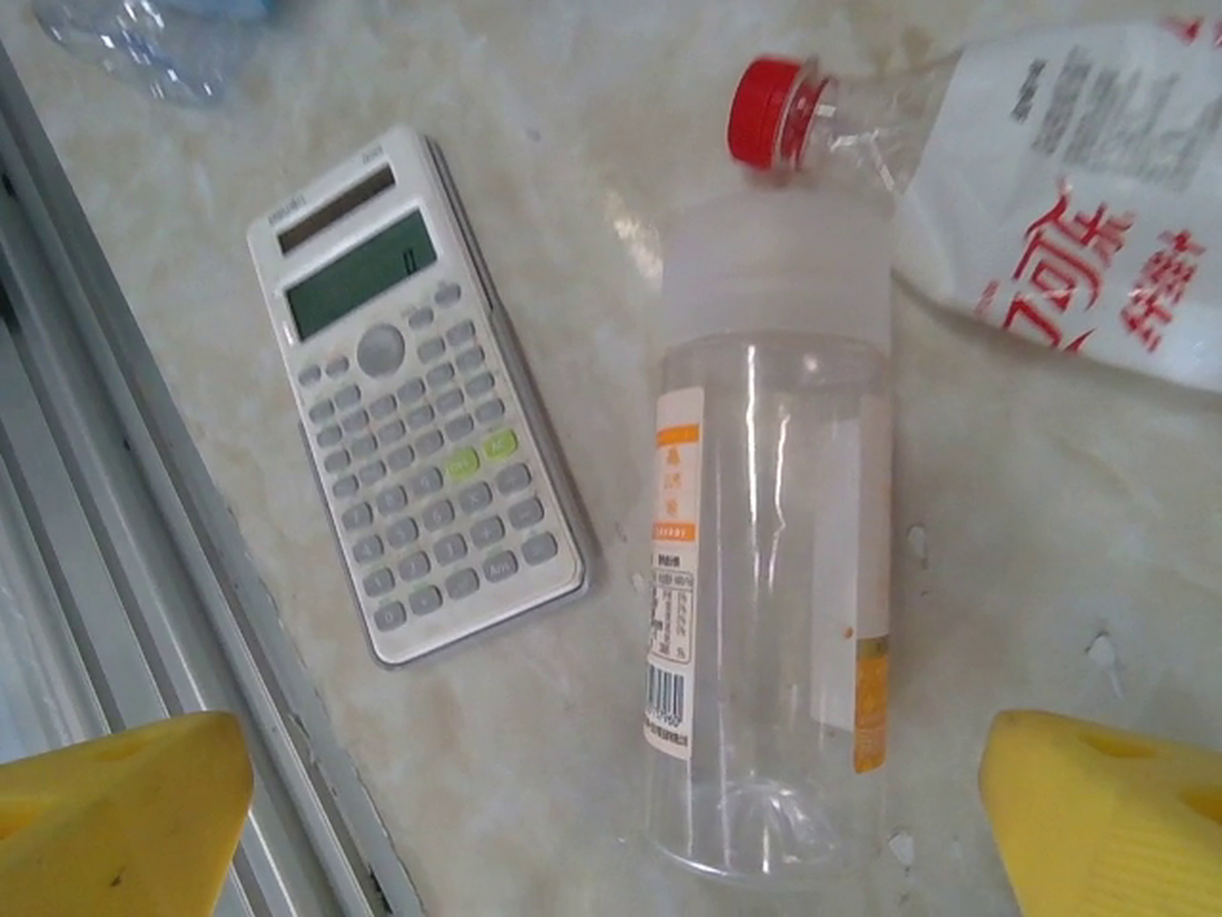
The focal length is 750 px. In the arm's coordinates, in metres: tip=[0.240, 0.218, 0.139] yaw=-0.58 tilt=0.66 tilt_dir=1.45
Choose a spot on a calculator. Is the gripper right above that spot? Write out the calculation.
Calculator: pixel (440, 469)
Going straight down, the gripper lands at: (727, 668)
Gap right in the image ≈ -0.096 m
Gap up in the image ≈ 0.054 m
Image right, in the arm's axes = (cos(yaw), sin(yaw)) = (cos(-0.58), sin(-0.58)) = (0.836, -0.548)
Image up, in the arm's axes = (-sin(yaw), cos(yaw)) = (0.548, 0.836)
Move = gap right · image right + gap up · image up = -0.096 · (0.836, -0.548) + 0.054 · (0.548, 0.836) = (-0.051, 0.098) m
Goal = tip + move = (0.240, 0.218) + (-0.051, 0.098) = (0.189, 0.316) m
Distance to move = √((-0.051)² + 0.098²) = 0.110 m
Lined up (within 0.02 m)? 0.110 ≥ 0.02, so no
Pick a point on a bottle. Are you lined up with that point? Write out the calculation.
Bottle: pixel (766, 696)
Going straight down, the gripper lands at: (727, 668)
Gap right in the image ≈ 0.008 m
Gap up in the image ≈ -0.005 m
Image right, in the arm's axes = (cos(yaw), sin(yaw)) = (cos(-0.58), sin(-0.58)) = (0.836, -0.548)
Image up, in the arm's axes = (-sin(yaw), cos(yaw)) = (0.548, 0.836)
Move = gap right · image right + gap up · image up = 0.008 · (0.836, -0.548) + (-0.005) · (0.548, 0.836) = (0.004, -0.009) m
Goal = tip + move = (0.240, 0.218) + (0.004, -0.009) = (0.244, 0.209) m
Distance to move = √(0.004² + (-0.009)²) = 0.010 m
Lined up (within 0.02 m)? 0.010 < 0.02, so yes
